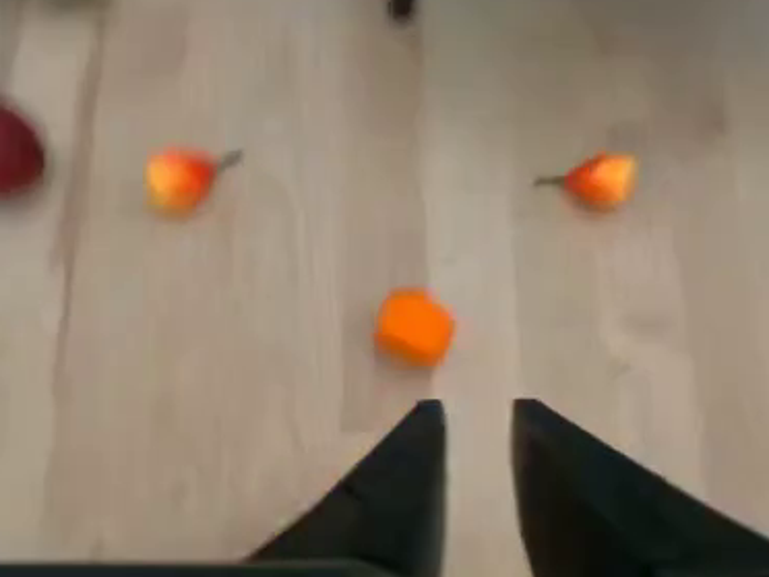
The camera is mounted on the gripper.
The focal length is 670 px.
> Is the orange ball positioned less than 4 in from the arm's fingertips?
no
